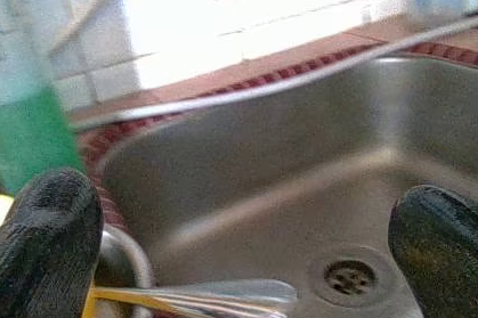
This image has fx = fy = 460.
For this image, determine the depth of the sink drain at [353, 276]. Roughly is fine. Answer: Around 18 inches
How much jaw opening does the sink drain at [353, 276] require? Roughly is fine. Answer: Around 3 inches
